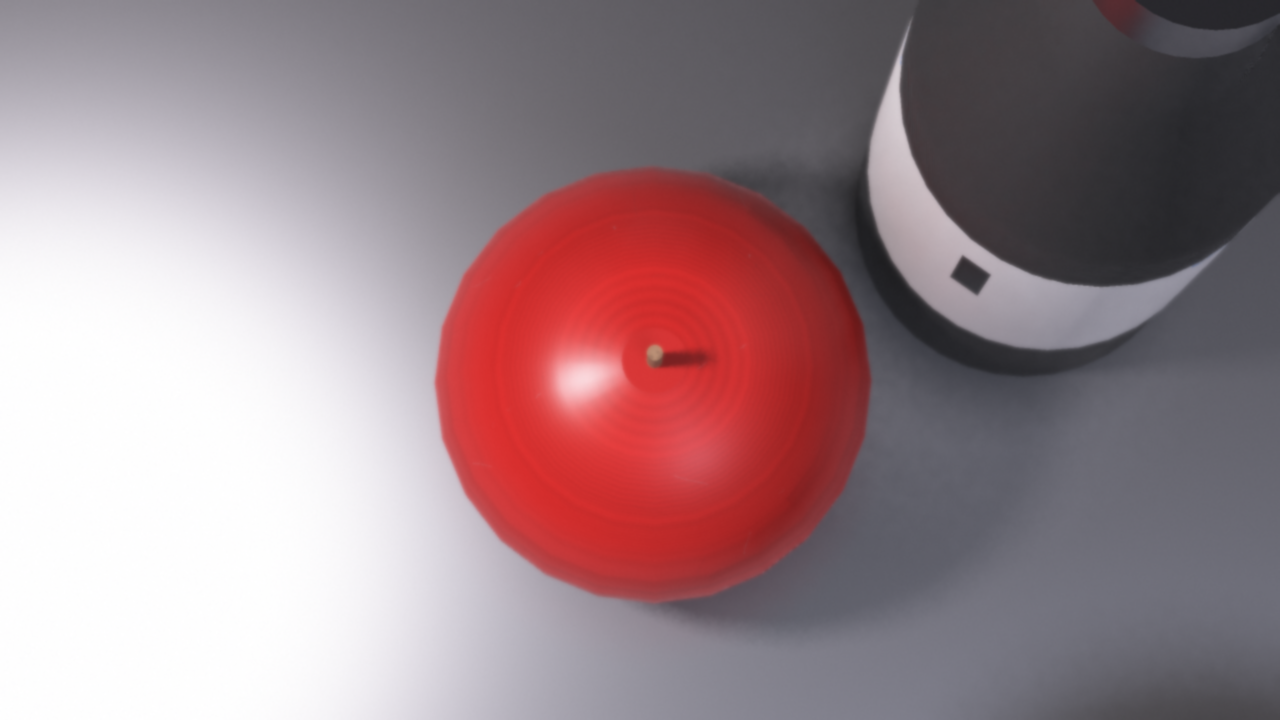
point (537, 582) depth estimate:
27.5 inches
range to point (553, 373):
25.1 inches
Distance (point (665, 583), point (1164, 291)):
3.9 inches
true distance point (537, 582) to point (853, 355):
3.2 inches
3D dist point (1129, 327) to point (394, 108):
5.6 inches
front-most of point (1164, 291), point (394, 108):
Point (1164, 291)
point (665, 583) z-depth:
25.6 inches
